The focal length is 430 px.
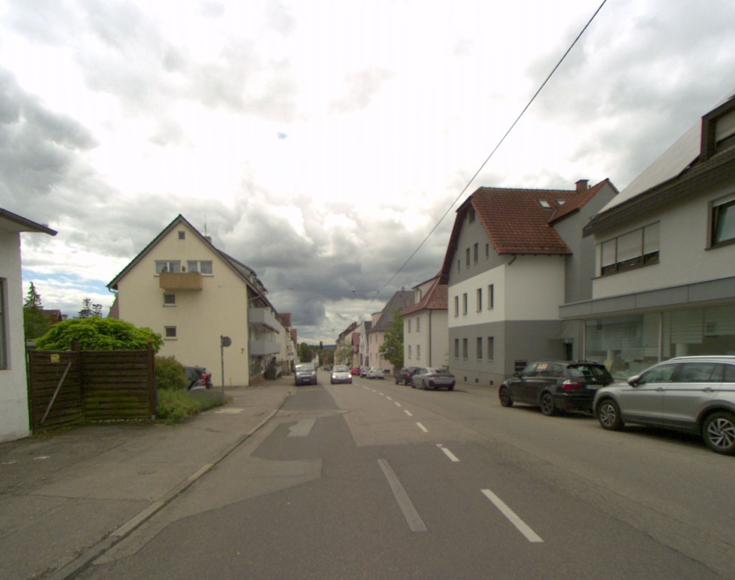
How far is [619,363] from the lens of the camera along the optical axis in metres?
18.0

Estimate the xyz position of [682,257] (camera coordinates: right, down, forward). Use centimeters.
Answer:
(999, -91, 1418)

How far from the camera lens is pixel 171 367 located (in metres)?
15.0

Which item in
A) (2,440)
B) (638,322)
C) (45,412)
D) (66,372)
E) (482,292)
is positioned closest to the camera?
(2,440)

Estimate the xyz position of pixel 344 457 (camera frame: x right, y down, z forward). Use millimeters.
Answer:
(-410, 3065, 7366)

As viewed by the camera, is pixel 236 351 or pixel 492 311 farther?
pixel 236 351

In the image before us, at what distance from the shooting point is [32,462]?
6.97 metres

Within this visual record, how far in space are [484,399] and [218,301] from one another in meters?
24.4

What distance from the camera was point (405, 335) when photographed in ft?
166

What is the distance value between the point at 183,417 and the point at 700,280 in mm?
15555

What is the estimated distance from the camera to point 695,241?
13.8m

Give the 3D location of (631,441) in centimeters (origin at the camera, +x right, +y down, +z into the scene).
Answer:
(541, 311, 841)

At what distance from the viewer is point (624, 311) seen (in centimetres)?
1456

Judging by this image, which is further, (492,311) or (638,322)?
(492,311)

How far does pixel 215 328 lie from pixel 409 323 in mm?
22423

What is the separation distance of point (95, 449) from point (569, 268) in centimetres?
2502

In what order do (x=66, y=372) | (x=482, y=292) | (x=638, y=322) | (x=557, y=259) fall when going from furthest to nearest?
1. (x=482, y=292)
2. (x=557, y=259)
3. (x=638, y=322)
4. (x=66, y=372)

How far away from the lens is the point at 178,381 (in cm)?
1469

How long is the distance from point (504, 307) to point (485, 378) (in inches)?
205

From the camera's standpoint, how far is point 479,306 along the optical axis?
29.1 m

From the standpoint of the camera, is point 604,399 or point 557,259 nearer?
point 604,399

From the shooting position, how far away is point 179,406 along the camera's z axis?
11506 millimetres

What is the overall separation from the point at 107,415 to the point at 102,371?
45.1 inches
